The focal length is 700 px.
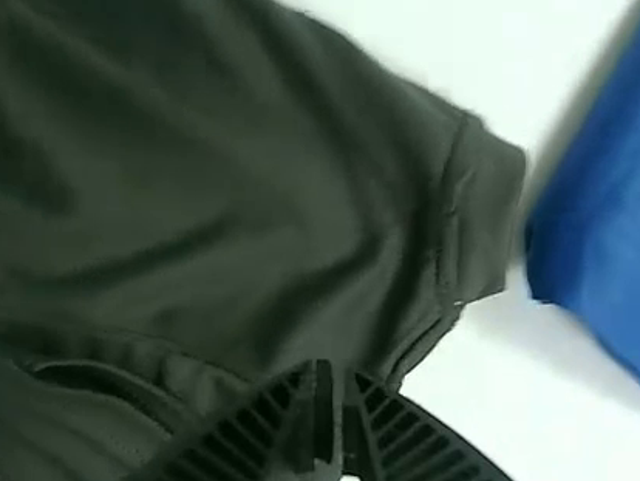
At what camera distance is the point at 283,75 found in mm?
235

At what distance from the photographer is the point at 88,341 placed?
0.229m

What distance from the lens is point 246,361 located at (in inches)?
9.17

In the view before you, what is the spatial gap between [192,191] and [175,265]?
0.025 m

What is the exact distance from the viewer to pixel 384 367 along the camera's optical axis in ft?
0.759

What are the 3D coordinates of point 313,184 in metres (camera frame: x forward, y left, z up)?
(0.237, 0.002, 0.019)

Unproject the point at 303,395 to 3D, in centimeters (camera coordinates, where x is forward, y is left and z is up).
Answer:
(12.3, 0.3, -2.7)

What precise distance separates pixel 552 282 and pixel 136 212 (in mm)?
137

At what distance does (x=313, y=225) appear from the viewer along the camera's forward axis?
0.237 meters

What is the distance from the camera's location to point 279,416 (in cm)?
11.6

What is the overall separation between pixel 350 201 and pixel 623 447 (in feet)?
0.439

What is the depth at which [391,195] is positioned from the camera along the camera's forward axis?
0.773 ft

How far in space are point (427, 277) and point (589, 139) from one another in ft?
0.244

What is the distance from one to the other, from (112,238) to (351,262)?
0.257 feet

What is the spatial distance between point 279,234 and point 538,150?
97 mm

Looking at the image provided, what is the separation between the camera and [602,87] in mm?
249

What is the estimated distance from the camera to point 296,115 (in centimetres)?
23.6

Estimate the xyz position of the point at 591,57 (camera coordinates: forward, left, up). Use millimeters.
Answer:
(250, -98, 66)
